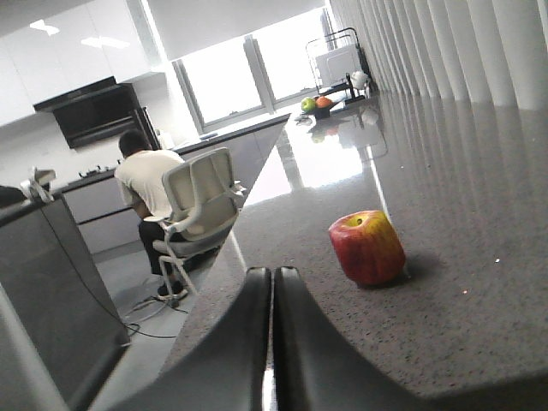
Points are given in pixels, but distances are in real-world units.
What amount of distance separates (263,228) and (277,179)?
39.2 cm

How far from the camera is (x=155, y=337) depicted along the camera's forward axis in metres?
2.38

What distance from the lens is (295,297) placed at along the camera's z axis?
0.10m

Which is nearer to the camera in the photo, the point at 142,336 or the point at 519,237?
the point at 519,237

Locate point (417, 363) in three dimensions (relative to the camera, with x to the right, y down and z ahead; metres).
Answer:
(0.101, 0.120, 0.296)

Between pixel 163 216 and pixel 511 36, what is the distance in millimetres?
1939

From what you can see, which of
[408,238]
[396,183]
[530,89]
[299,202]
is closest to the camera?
[408,238]

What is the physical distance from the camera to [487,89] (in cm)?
117.3

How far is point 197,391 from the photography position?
0.218 feet

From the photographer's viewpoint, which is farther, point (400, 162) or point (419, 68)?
point (419, 68)

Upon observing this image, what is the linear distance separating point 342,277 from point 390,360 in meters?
0.15

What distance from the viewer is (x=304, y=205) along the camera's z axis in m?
0.78

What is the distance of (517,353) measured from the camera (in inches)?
10.80

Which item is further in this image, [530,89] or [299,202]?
[530,89]

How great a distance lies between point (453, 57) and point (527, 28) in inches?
18.76

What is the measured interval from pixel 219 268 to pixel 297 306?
531 millimetres

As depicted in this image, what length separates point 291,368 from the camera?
7.7 centimetres

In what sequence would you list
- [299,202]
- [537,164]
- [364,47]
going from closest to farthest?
[537,164] → [299,202] → [364,47]

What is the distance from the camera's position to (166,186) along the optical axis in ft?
7.06

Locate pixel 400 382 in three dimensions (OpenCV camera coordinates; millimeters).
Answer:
(86, 127, 284)

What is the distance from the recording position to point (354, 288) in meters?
0.42

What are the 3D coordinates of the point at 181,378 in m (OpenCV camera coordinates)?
(-0.015, 0.031, 0.070)

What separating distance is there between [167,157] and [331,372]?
2559mm
